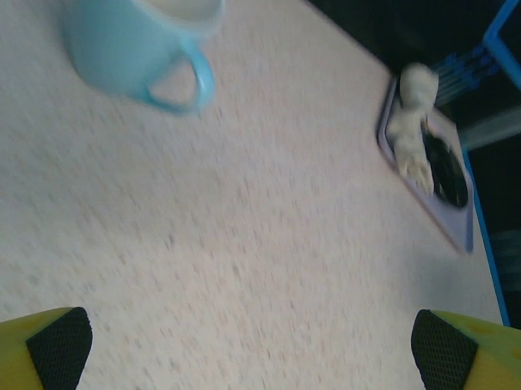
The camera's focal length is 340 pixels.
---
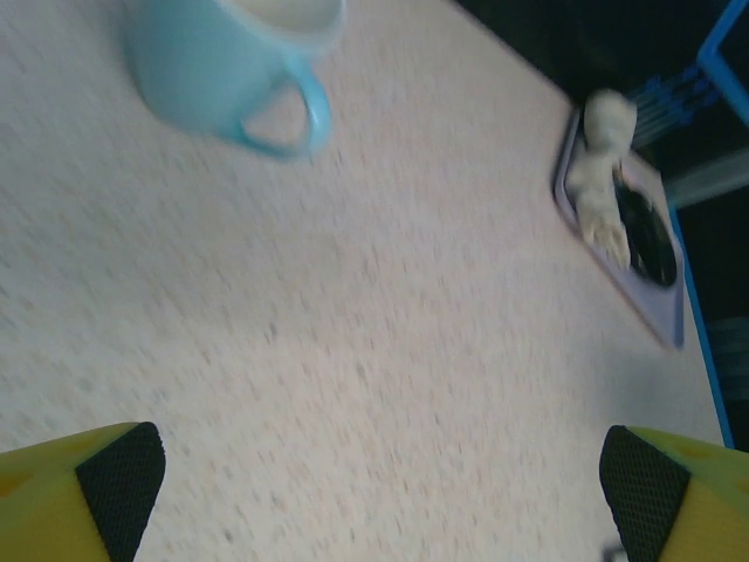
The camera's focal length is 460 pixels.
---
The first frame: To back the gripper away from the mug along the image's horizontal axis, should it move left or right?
Right.

